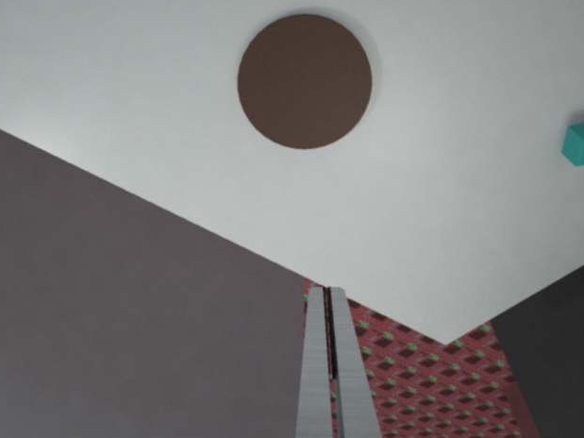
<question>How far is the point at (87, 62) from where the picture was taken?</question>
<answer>About 27.7 centimetres</answer>
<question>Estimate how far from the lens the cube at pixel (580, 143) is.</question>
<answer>About 28.2 centimetres</answer>
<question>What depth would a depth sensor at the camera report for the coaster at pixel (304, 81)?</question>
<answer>About 27.7 centimetres</answer>
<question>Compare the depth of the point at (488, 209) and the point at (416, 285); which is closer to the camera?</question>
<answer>The point at (488, 209)</answer>
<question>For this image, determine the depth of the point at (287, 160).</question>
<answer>About 32.4 centimetres</answer>
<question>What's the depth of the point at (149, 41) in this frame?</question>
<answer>About 26.6 centimetres</answer>
